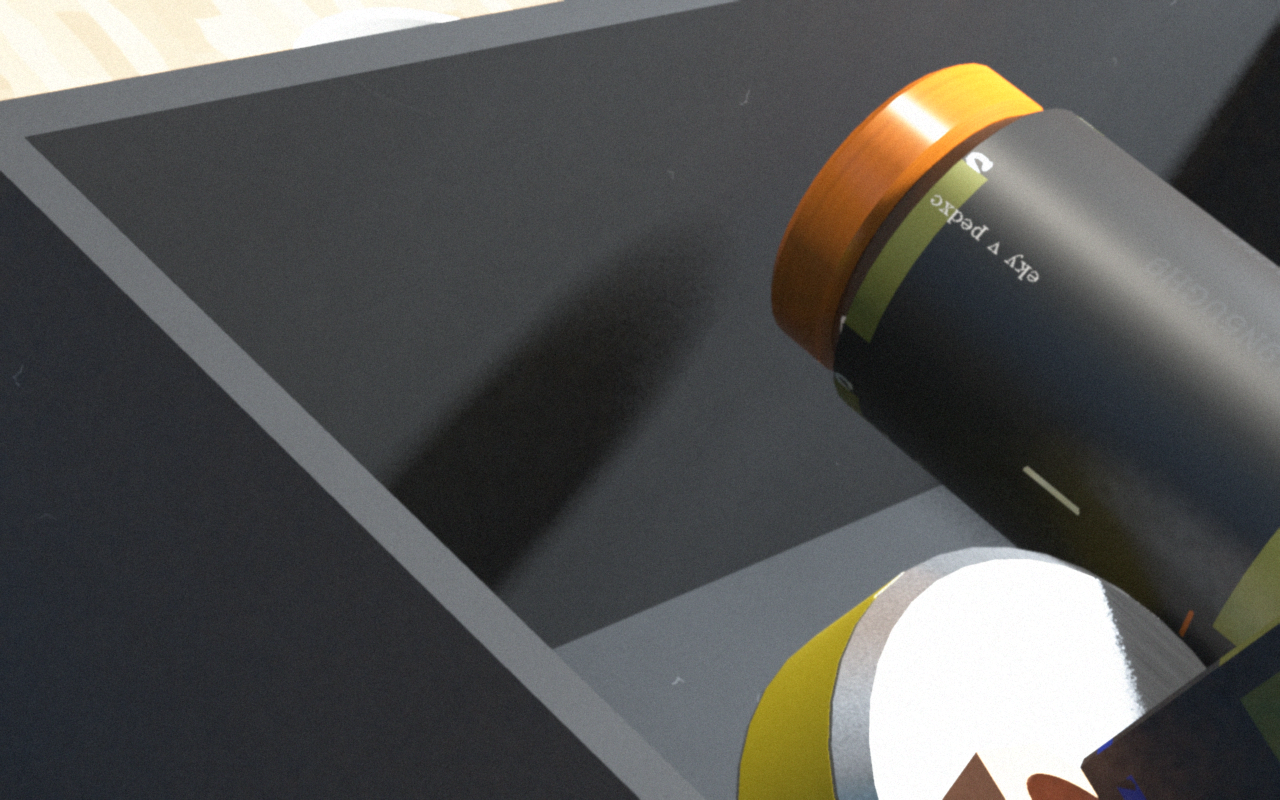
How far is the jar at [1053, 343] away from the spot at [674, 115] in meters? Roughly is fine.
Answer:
My estimate is 0.07 metres.
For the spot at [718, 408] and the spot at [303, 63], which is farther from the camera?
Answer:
My answer is the spot at [718, 408].
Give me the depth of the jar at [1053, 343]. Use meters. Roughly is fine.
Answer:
Roughly 0.49 metres from the viewpoint.
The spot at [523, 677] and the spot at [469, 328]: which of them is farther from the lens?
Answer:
That's the spot at [469, 328].
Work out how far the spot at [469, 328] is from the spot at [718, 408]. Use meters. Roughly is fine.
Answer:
Best guess: 0.11 metres.
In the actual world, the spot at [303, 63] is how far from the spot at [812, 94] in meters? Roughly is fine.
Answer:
I get 0.14 metres.
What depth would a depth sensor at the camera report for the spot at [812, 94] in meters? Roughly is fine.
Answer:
About 0.54 metres.
